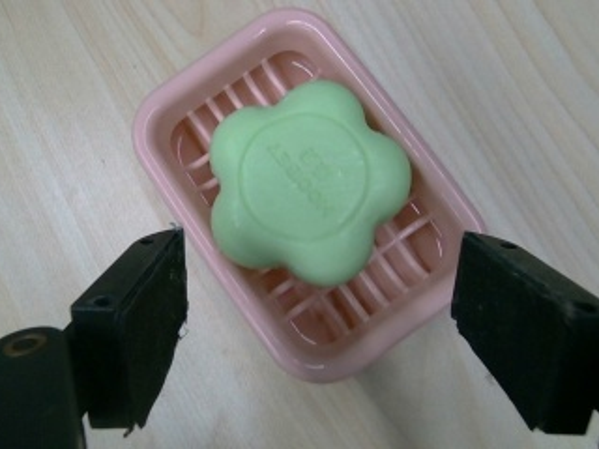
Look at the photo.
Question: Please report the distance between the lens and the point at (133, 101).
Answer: 18.0 cm.

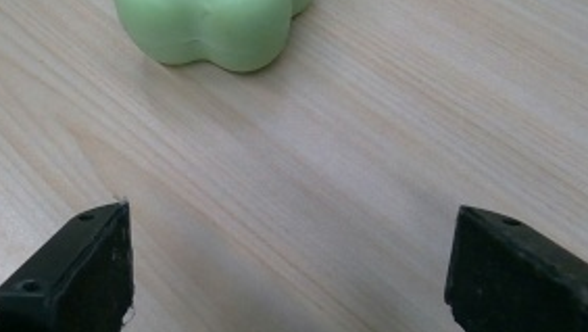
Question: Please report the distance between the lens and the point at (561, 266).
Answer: 7.4 cm.

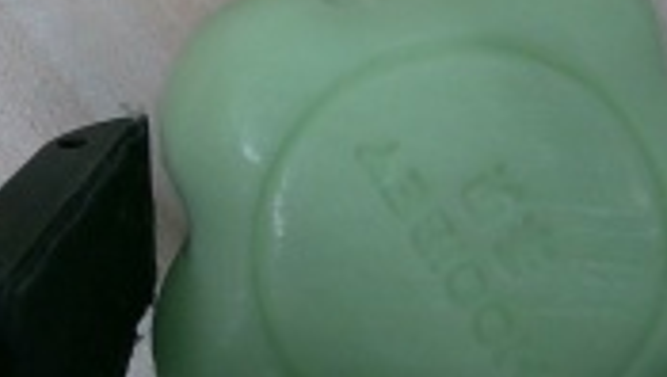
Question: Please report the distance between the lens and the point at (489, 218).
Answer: 6.7 cm.

